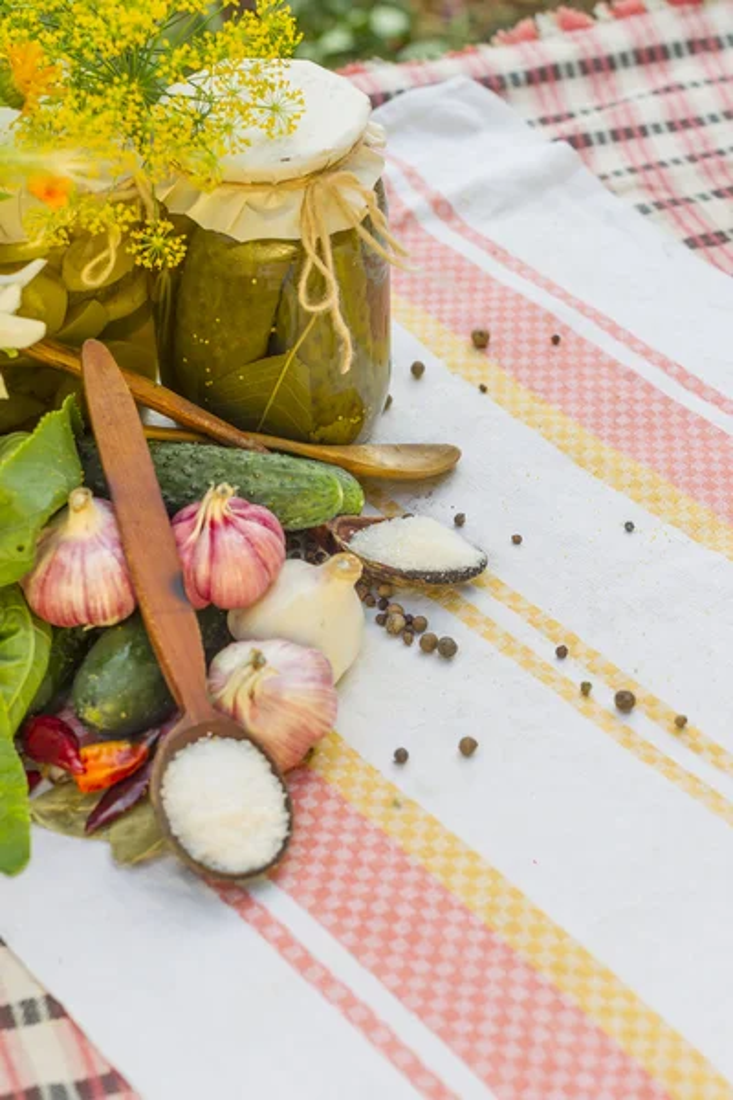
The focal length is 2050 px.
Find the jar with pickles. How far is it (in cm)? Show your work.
Position in the image: (290, 277)
Edge pixels: (272, 431), (316, 68)
Size in the image = √((316 - 272)² + (431 - 68)²) = 366 px
True size ≈ 13.8 cm
Depth = focal length · true size / size in the image = 2050 · 13.8 / 366 = 77.3 cm
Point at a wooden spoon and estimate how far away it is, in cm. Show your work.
Position in the image: (156, 582)
Edge pixels: (90, 340), (233, 879)
Size in the image = √((233 - 90)² + (879 - 340)²) = 558 px
True size ≈ 19.6 cm
Depth = focal length · true size / size in the image = 2050 · 19.6 / 558 = 72.0 cm
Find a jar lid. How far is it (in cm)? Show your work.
Position in the image: (310, 132)
Edge pixels: (222, 182), (358, 88)
Size in the image = √((358 - 222)² + (182 - 88)²) = 165 px
True size ≈ 6.0 cm
Depth = focal length · true size / size in the image = 2050 · 6.0 / 165 = 74.5 cm
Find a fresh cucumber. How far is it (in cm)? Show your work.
Position in the image: (244, 473)
Edge pixels: (79, 451), (354, 495)
Size in the image = √((354 - 79)² + (495 - 451)²) = 278 px
True size ≈ 10.3 cm
Depth = focal length · true size / size in the image = 2050 · 10.3 / 278 = 76.0 cm
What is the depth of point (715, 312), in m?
0.938
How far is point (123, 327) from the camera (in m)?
0.802
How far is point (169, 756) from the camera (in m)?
0.688
